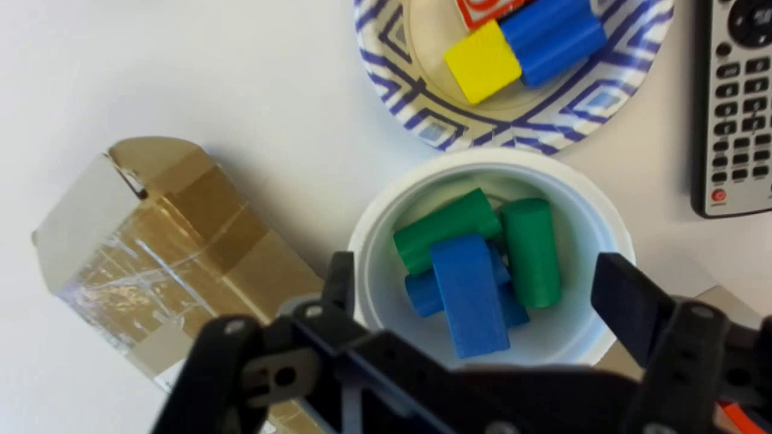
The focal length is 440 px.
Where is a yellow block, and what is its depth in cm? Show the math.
Position in the image: (480, 59)
Edges: (467, 36), (499, 89)
Size in pixels = √((499 - 467)² + (89 - 36)²) = 62 px
True size ≈ 3.2 cm
Distance from the camera = focal length · true size / size in pixels = 440 · 3.2 / 62 = 22.7 cm
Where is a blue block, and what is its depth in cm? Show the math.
Position in the image: (462, 264)
Edges: (456, 238), (484, 354)
Size in pixels = √((484 - 456)² + (354 - 238)²) = 119 px
True size ≈ 7.2 cm
Distance from the camera = focal length · true size / size in pixels = 440 · 7.2 / 119 = 26.6 cm
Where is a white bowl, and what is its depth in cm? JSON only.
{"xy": [567, 336], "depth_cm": 27.2}
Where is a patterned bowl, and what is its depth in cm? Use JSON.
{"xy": [540, 119], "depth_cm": 25.6}
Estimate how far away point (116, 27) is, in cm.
27.0
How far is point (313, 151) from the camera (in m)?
0.285
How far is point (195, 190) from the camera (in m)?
0.239
